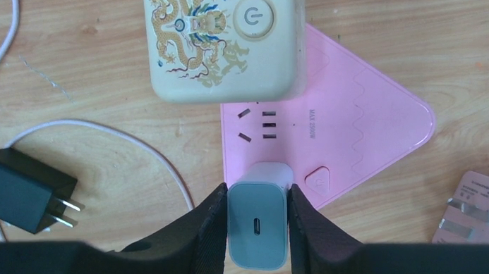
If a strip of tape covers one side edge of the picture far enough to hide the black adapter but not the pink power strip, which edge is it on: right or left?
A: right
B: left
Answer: B: left
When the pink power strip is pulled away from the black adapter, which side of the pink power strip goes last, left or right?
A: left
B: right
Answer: A: left
